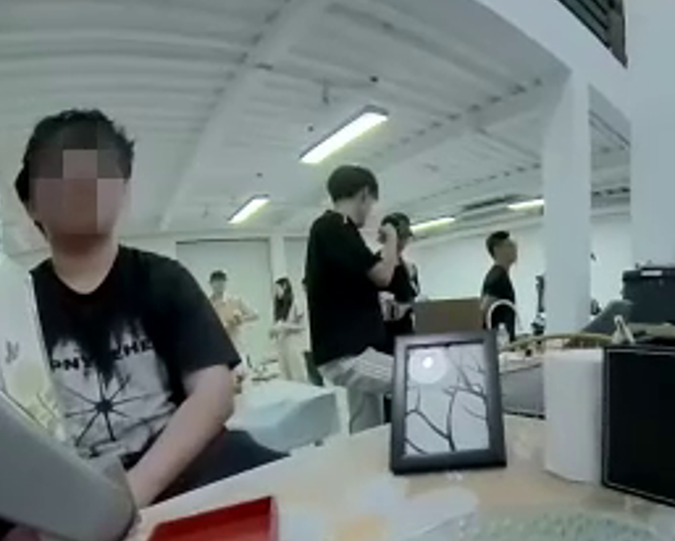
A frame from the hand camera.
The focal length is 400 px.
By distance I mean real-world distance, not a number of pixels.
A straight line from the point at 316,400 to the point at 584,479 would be 1.78 m long.
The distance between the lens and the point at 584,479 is 0.24 m.
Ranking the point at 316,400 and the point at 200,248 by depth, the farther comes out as the point at 200,248.
